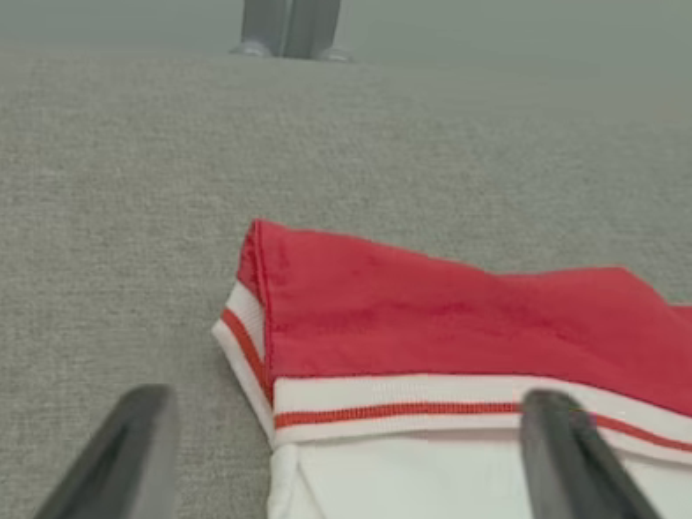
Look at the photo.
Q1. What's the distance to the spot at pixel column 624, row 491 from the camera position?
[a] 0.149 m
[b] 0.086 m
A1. b

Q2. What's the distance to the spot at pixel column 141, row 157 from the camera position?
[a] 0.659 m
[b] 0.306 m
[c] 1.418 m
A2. b

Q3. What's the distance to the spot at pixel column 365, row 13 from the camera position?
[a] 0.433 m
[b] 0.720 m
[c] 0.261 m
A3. b

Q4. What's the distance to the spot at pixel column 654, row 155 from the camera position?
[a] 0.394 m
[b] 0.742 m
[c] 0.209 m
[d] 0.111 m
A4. a

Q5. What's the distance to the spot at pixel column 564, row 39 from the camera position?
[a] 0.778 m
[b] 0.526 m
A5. a

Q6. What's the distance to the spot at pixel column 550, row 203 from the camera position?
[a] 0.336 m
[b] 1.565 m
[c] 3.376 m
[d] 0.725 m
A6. a

